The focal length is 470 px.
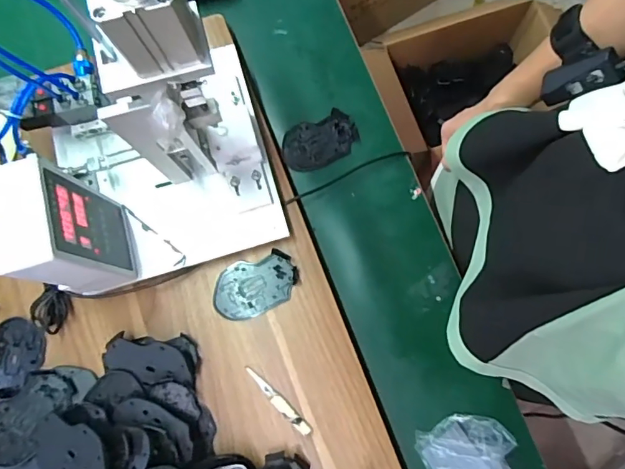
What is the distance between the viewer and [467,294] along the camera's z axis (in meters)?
0.504

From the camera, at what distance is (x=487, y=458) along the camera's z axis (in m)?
0.562

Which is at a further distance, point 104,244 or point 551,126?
point 104,244

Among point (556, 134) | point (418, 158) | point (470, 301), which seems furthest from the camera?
point (418, 158)

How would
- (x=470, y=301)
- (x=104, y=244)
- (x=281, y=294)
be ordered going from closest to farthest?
(x=470, y=301), (x=104, y=244), (x=281, y=294)

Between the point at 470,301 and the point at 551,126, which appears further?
the point at 470,301

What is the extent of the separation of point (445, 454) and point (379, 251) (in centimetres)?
27.9

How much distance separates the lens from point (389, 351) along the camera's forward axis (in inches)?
24.87

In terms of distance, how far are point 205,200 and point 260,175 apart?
0.081 metres

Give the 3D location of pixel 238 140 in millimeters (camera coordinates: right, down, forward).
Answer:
(-97, -125, 628)

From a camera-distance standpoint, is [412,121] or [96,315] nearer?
[96,315]

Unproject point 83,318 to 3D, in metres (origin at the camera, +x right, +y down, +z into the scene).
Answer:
(-0.308, 0.114, 0.661)

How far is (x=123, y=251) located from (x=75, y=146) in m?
0.182

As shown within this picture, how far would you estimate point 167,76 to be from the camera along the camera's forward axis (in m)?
0.432

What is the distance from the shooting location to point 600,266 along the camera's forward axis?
1.134ft

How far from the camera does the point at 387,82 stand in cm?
124.3

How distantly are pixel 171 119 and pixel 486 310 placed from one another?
1.185 feet

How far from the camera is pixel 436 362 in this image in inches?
24.88

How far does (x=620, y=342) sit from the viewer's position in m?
0.341

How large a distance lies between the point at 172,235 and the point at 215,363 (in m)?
0.180

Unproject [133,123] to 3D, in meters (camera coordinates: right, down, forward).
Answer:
(-0.178, -0.110, 0.482)

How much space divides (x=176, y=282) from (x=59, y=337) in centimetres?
16.5

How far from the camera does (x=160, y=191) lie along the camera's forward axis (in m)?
0.658
